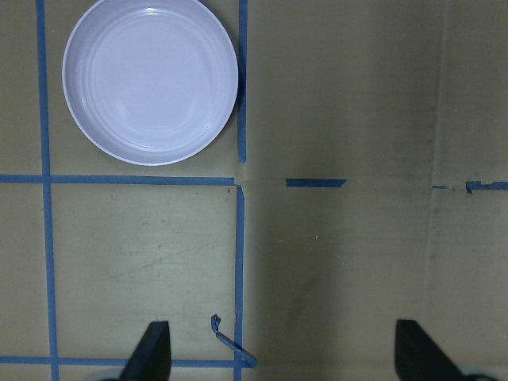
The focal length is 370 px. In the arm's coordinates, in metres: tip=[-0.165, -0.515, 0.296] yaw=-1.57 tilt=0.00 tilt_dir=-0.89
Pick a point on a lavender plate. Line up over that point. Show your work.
Lavender plate: at (152, 79)
Where the gripper would land: (265, 212)
Error right in the picture ≈ -0.136 m
Error up in the picture ≈ 0.163 m
Picture right, in the arm's axes = (cos(yaw), sin(yaw)) = (cos(-1.57), sin(-1.57)) = (0.001, -1.000)
Picture up, in the arm's axes = (-sin(yaw), cos(yaw)) = (1.000, 0.001)
Move = error right × picture right + error up × picture up = -0.136 × (0.001, -1.000) + 0.163 × (1.000, 0.001) = (0.163, 0.136) m
New position = tip + move = (-0.165, -0.515) + (0.163, 0.136) = (-0.002, -0.379) m
Distance to move = √(0.163² + 0.136²) = 0.212 m
Lined up before the move (within 0.02 m)? 0.212 ≥ 0.02, so no
